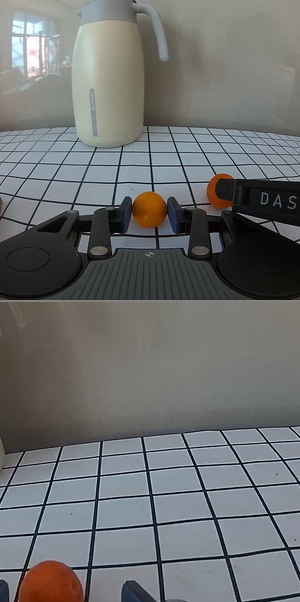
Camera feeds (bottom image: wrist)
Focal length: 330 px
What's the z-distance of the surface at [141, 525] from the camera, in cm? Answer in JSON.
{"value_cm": 24.6}

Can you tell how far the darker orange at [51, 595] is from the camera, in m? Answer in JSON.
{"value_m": 0.152}

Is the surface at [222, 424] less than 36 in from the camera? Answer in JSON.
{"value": true}

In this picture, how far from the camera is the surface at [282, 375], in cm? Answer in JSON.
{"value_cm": 38.9}

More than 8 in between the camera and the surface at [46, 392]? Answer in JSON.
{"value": true}

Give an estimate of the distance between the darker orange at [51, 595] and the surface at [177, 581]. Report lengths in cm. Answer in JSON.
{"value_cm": 8.1}

